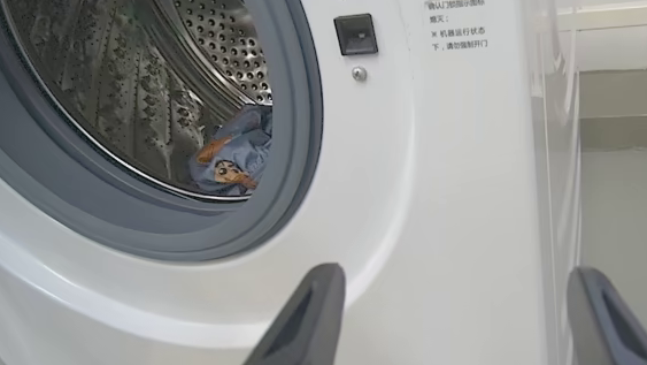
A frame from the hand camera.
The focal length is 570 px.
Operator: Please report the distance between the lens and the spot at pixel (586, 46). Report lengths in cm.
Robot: Close to 97.4 cm.
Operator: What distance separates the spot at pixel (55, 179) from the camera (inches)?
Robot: 19.9 in from the camera.
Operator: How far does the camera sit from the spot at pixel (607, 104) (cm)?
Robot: The camera is 90.6 cm from the spot at pixel (607, 104).
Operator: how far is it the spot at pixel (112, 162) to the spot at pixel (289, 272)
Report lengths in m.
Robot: roughly 0.220 m
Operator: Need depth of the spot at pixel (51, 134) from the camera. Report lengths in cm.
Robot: 52.8 cm or so.
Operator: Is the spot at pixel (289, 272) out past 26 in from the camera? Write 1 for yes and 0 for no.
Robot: 0
